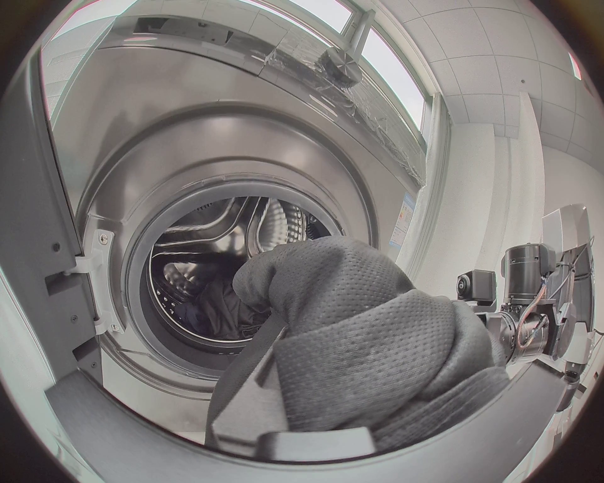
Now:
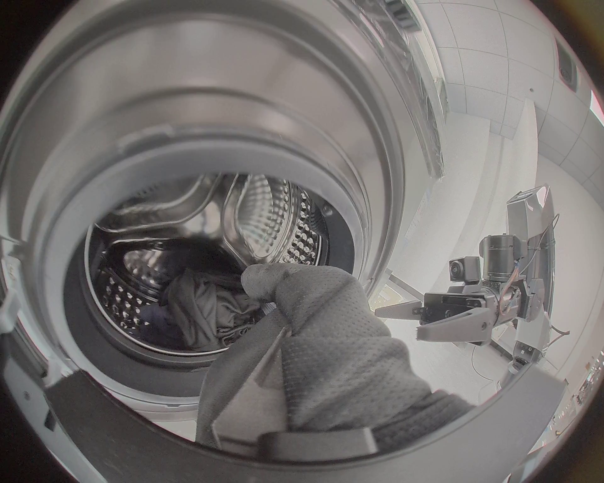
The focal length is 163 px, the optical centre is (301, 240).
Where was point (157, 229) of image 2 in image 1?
[193, 245]
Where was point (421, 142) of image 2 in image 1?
[382, 163]
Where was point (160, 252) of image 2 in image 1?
[195, 265]
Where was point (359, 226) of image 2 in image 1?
[336, 228]
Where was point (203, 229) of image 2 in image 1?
[230, 247]
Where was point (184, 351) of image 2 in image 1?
[212, 338]
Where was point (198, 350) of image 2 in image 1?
[222, 338]
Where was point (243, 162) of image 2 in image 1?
[257, 192]
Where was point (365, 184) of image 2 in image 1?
[335, 199]
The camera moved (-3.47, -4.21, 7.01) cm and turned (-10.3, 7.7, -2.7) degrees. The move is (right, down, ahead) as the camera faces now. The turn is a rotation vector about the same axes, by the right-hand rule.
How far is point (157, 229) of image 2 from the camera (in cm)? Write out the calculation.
In image 1: (193, 245)
Lens distortion: too large to triangulate
Depth ≈ 26.9 cm
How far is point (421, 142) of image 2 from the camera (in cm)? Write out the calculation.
In image 1: (382, 163)
Lens distortion: too large to triangulate
Depth ≈ 14.5 cm
